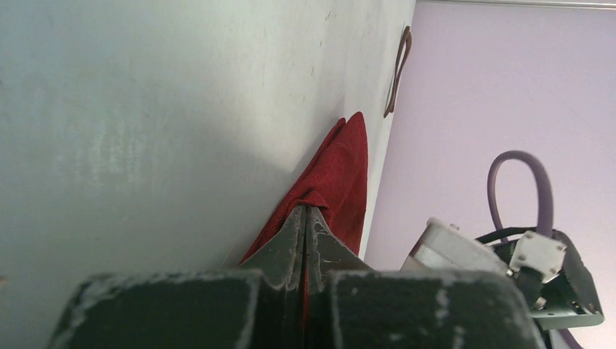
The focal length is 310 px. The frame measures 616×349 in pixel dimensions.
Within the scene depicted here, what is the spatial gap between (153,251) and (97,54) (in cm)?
4.3

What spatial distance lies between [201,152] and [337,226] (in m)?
0.141

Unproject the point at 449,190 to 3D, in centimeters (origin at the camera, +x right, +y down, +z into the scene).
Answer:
(34.3, 3.6, 76.3)

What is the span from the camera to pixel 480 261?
0.152m

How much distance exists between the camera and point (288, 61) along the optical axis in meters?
0.120

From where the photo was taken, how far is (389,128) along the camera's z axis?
0.687 meters

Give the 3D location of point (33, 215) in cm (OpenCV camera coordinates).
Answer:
(-4.1, 0.6, 4.6)

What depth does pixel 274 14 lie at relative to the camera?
10.1 cm

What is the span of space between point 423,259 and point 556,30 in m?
0.757

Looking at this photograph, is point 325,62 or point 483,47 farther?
point 483,47

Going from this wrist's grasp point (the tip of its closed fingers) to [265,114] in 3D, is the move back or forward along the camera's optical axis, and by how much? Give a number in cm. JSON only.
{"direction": "back", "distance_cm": 3.8}

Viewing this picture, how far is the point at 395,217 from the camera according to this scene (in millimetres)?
815

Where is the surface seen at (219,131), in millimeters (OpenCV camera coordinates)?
(-25, -12, 86)

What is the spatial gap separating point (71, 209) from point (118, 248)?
0.014m

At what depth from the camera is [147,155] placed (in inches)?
2.51

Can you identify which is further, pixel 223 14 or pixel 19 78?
pixel 223 14

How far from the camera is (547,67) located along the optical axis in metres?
0.663

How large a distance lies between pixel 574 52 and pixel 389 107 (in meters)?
0.452

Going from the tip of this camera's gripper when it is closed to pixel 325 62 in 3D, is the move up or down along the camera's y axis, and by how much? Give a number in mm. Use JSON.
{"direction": "up", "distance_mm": 77}

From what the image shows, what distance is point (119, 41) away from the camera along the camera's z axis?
5.3cm

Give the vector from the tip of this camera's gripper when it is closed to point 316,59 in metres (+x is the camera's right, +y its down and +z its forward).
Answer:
(0.005, -0.074, 0.001)

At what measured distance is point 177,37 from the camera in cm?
6.5

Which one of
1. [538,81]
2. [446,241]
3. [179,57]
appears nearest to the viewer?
[179,57]

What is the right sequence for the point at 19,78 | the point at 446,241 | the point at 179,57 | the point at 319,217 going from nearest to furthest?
the point at 19,78 < the point at 179,57 < the point at 319,217 < the point at 446,241

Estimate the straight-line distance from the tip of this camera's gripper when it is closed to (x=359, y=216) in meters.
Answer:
0.108

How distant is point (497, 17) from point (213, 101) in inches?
31.90

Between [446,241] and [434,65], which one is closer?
[446,241]
